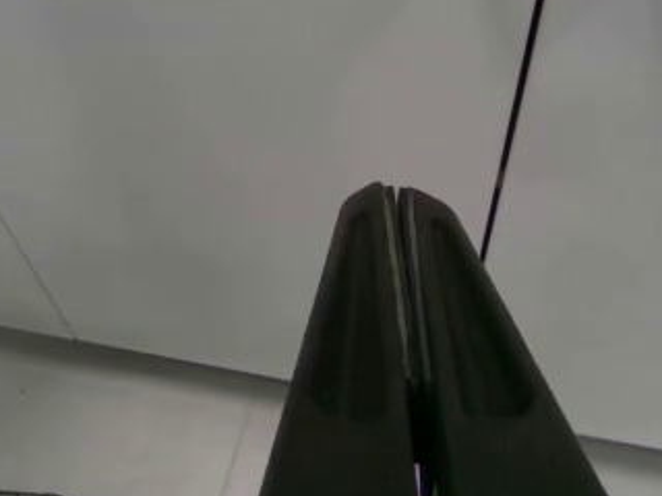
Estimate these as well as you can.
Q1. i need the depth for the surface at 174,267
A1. It's roughly 23.4 inches from the lens.

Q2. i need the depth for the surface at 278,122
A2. It's roughly 17.4 inches from the lens.

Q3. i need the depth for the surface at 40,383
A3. It's roughly 32.1 inches from the lens.

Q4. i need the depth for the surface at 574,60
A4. It's roughly 14.6 inches from the lens.

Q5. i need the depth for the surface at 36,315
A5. It's roughly 28.1 inches from the lens.

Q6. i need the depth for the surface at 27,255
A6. It's roughly 24.5 inches from the lens.

